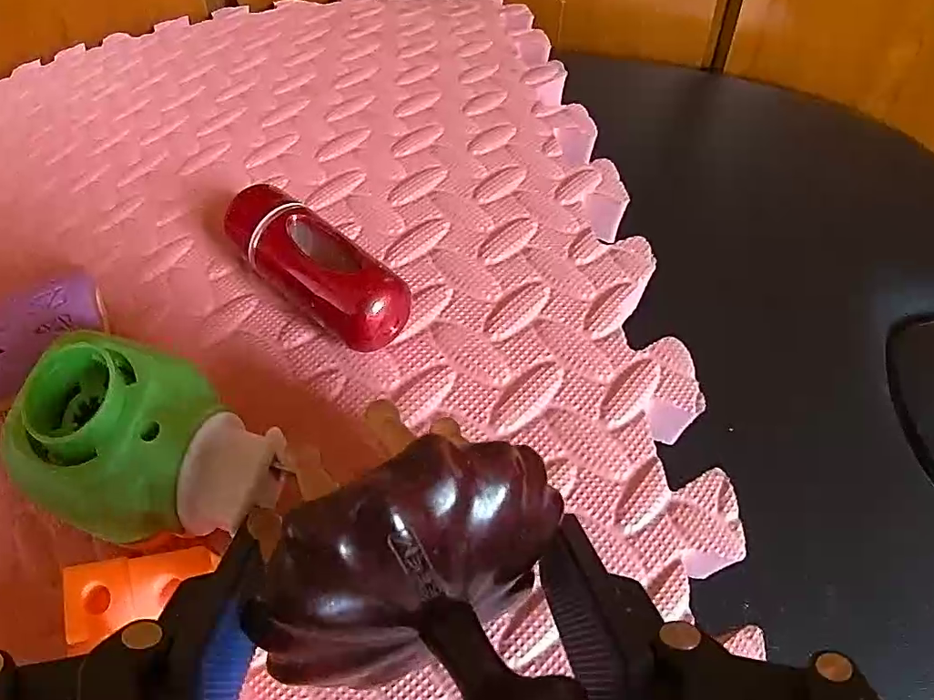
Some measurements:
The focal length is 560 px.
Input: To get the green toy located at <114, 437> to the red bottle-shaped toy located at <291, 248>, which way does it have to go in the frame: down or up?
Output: Up
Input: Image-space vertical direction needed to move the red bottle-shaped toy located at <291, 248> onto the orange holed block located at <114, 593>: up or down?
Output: Down
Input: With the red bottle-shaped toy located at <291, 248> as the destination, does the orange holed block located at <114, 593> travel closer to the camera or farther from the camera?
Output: Farther
